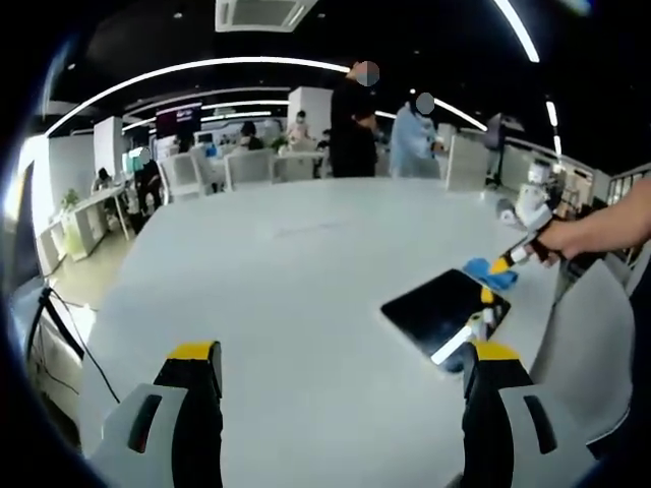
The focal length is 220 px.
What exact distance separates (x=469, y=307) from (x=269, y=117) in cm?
631.3

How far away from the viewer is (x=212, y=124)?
456.9 centimetres

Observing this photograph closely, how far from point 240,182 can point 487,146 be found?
2437 millimetres

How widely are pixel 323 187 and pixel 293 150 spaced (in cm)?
279.2

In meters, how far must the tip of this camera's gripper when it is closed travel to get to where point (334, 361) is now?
0.15

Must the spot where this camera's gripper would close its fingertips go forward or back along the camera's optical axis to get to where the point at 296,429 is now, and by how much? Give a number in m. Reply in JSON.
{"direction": "forward", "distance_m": 0.034}

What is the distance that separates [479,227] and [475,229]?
0.05 metres

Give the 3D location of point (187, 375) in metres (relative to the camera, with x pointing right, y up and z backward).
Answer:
(-0.063, -0.054, -0.064)

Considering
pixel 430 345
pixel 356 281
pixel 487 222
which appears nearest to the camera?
pixel 430 345

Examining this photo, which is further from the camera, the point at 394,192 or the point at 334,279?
the point at 394,192

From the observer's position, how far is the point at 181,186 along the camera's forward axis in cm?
156.5

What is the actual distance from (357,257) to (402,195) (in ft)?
2.10

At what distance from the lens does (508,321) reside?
279 millimetres

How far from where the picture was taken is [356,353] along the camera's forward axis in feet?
0.83

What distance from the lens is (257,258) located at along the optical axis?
443mm

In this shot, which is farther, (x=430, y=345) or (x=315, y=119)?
(x=315, y=119)

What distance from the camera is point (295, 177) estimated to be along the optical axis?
304.0 centimetres

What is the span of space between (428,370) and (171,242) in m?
0.67

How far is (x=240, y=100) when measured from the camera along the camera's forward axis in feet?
14.26

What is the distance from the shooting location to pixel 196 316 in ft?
0.92

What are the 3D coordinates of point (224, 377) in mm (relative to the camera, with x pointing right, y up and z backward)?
(-135, -156, -201)

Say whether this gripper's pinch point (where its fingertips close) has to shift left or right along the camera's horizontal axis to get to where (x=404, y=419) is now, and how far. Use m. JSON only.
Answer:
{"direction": "right", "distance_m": 0.076}

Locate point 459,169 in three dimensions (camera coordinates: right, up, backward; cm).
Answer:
(77.8, 49.9, -114.0)

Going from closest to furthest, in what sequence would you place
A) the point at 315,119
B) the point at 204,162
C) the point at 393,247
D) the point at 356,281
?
the point at 356,281
the point at 393,247
the point at 204,162
the point at 315,119

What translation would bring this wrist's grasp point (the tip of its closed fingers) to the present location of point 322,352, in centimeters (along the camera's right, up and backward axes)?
(-1.4, -8.2, -12.9)

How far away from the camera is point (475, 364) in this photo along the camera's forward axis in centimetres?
7.4

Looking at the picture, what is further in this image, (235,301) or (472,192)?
(472,192)
